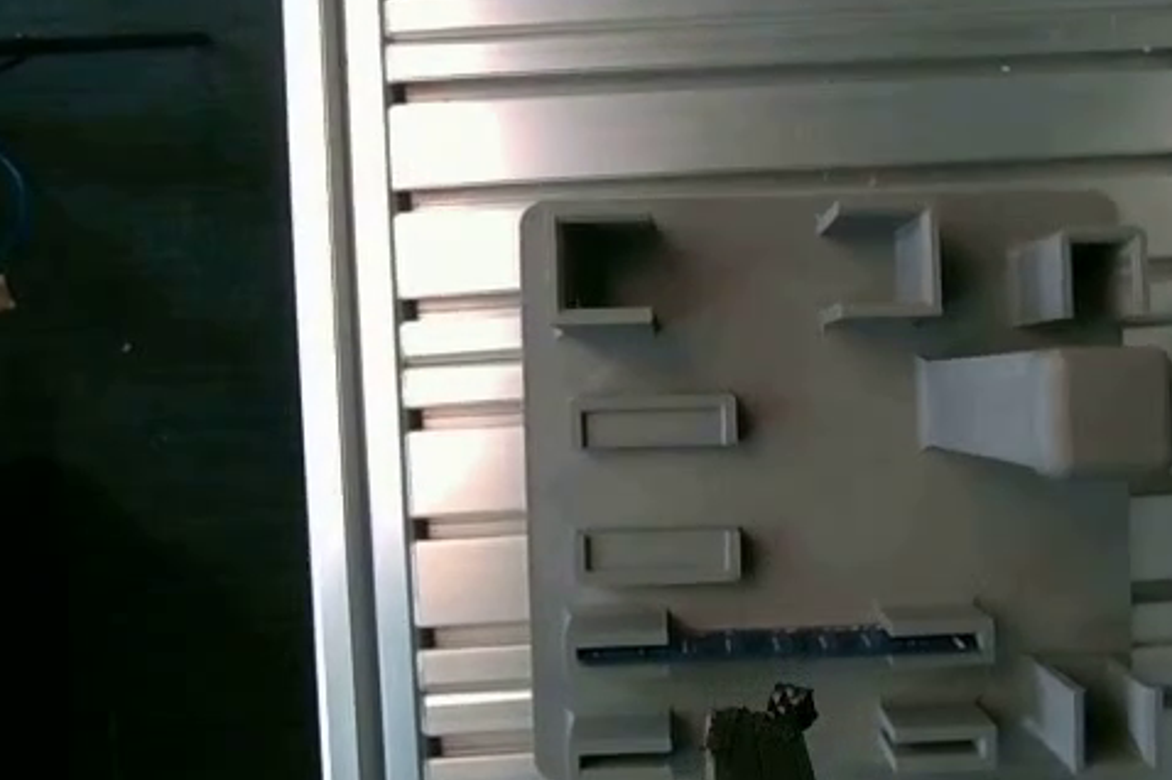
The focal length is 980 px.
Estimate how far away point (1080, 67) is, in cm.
36.2
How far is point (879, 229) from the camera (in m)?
0.339
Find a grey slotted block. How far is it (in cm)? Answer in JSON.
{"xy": [1057, 413], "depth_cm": 21.3}
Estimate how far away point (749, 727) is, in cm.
15.7
